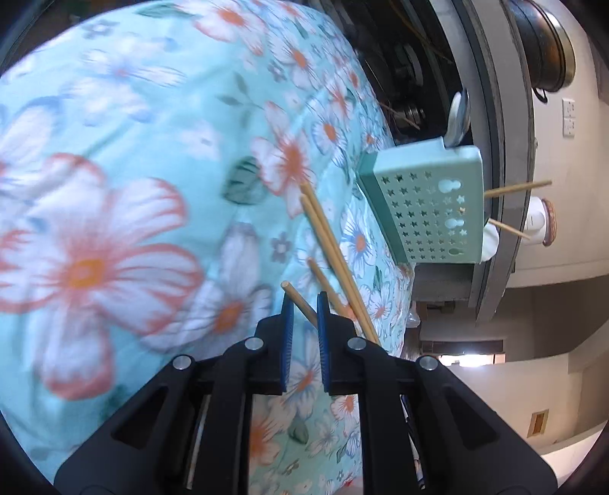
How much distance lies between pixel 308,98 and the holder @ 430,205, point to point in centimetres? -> 18
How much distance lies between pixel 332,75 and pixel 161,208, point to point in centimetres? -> 22
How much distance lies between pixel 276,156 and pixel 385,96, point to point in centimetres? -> 52
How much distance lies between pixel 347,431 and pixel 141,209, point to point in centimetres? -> 25
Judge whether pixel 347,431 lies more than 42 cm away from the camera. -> no
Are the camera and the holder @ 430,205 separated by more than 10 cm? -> yes
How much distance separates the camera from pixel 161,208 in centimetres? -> 7
